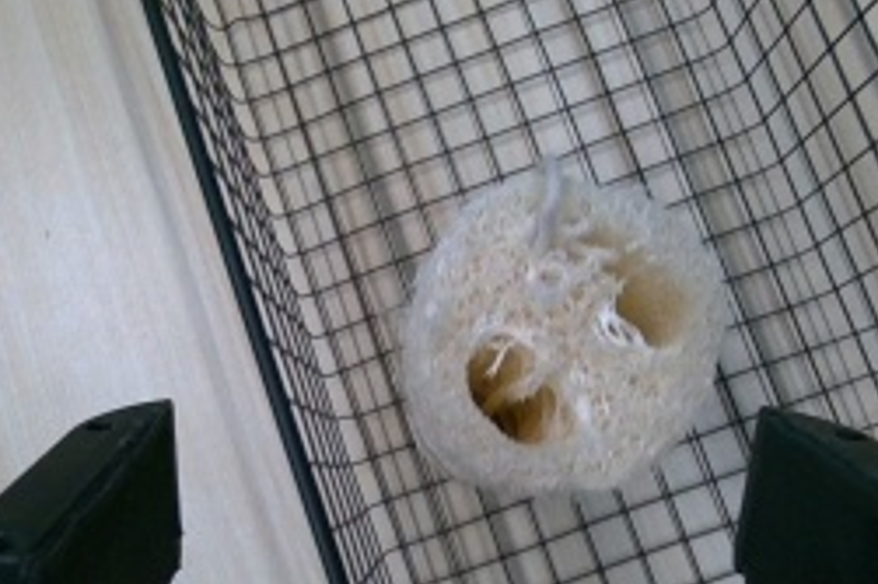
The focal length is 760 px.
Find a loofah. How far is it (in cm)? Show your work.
Location: (561, 323)
Edges: (517, 492), (602, 189)
Size in pixels = sqrt((602 - 517)**2 + (492 - 189)**2) = 315 px
Real size ~ 5.9 cm
Distance from the camera = focal length * real size / size in pixels = 760 * 5.9 / 315 = 14.2 cm
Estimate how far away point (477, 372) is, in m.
0.148
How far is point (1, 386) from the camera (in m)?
0.238
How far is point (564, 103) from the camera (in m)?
0.229
